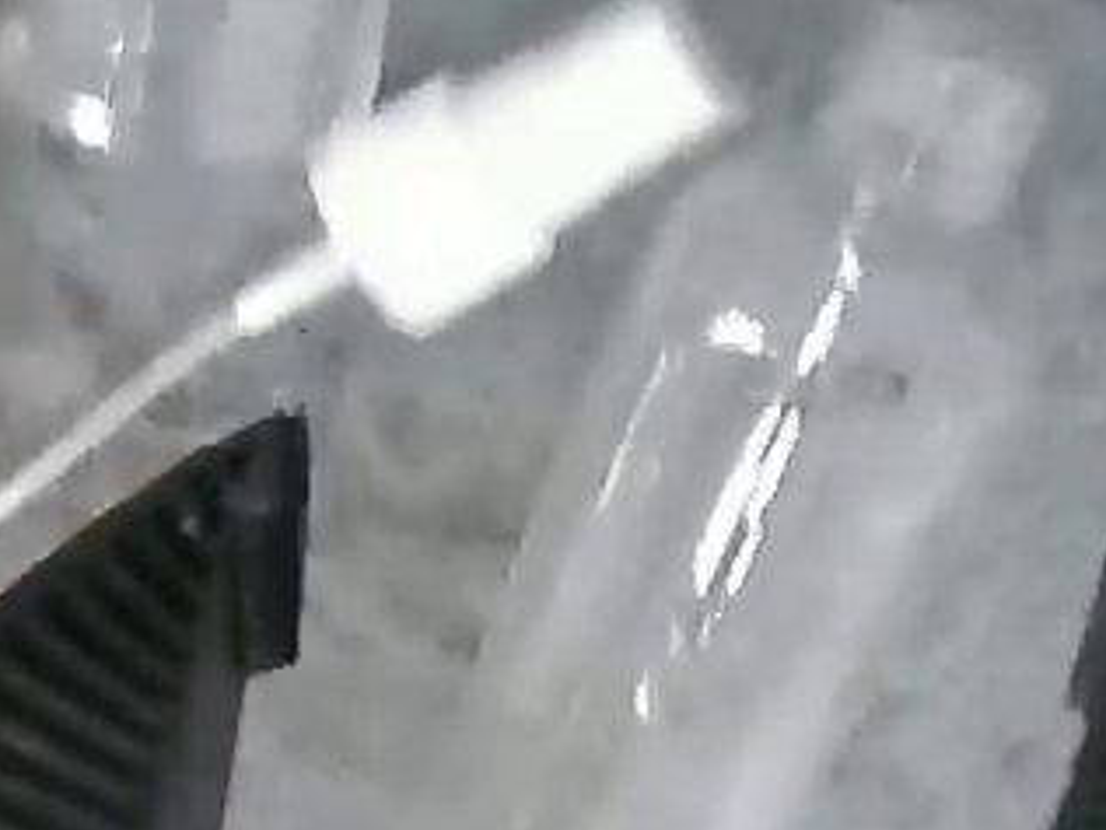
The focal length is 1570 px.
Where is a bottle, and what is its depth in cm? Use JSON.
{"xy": [803, 386], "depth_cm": 18.3}
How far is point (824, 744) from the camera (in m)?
0.207
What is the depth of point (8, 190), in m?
0.176
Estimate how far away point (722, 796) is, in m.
0.212
